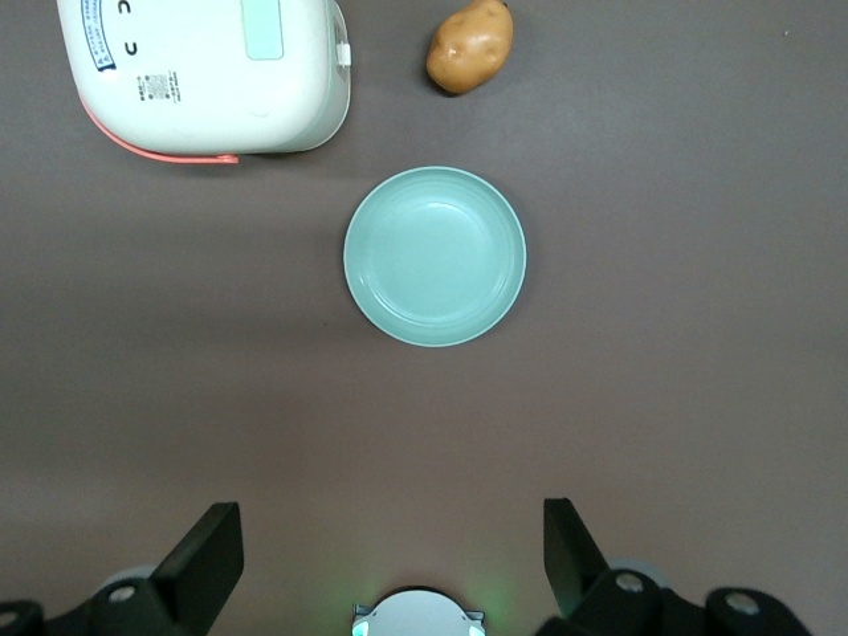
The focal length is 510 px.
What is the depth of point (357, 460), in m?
0.655
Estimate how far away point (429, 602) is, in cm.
70.5
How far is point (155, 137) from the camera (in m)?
0.380
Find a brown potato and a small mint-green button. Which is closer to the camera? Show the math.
Brown potato: pixel (472, 43), depth ≈ 46.8 cm
Small mint-green button: pixel (257, 40), depth ≈ 35.2 cm
Depths: 35.2 < 46.8
Closer to the camera: small mint-green button
